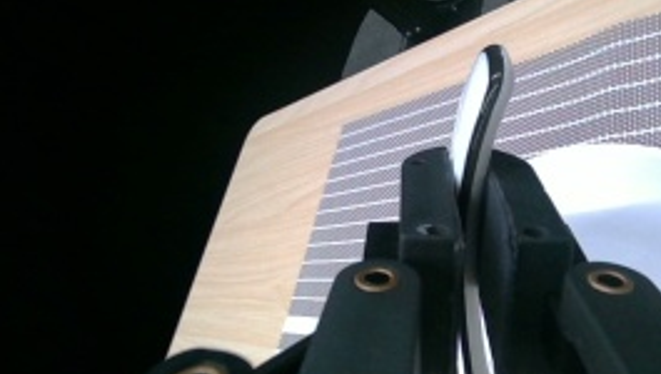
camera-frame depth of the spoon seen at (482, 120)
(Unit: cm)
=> It's about 8.8 cm away.
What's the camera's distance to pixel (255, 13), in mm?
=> I'd estimate 1295 mm.
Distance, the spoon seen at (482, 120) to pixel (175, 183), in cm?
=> Straight line: 112.2 cm.
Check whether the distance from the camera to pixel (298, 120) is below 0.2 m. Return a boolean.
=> false
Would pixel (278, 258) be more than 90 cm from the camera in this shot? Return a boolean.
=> false
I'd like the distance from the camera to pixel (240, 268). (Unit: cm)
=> The depth is 47.4 cm.
